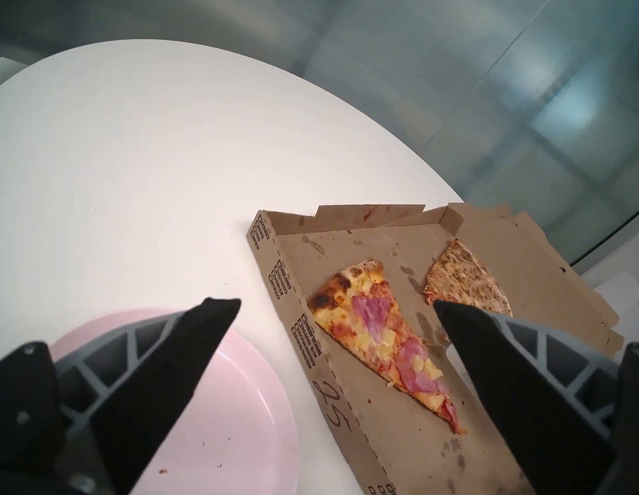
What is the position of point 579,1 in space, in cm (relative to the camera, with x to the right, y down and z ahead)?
(71.9, -67.3, 66.1)

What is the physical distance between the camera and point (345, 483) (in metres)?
0.247

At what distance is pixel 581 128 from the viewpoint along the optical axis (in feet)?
3.211

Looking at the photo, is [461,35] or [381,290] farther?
[461,35]

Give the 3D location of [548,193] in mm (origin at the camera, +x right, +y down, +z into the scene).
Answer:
(947, -214, 1211)

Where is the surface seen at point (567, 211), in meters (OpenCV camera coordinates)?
(1.116, -0.150, 1.304)

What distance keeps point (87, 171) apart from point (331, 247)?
0.280 metres

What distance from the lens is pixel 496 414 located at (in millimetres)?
77

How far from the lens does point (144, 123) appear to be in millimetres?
377

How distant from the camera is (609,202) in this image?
1.286 m

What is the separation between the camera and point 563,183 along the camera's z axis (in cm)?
117.3

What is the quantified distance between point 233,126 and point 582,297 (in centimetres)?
94.8

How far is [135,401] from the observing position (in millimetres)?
68

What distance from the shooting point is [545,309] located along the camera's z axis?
621 mm

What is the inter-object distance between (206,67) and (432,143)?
740 mm

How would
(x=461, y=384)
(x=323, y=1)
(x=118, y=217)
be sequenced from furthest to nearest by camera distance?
(x=323, y=1) → (x=461, y=384) → (x=118, y=217)

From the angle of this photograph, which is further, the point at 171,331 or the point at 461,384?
the point at 461,384

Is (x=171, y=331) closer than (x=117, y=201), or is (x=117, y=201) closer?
(x=171, y=331)

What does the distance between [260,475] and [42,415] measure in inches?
8.51

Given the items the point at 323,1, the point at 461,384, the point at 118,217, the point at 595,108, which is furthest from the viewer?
the point at 595,108

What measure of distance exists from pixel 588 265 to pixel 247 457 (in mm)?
2025

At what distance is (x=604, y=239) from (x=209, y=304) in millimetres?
2091

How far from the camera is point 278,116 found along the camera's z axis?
0.558 m
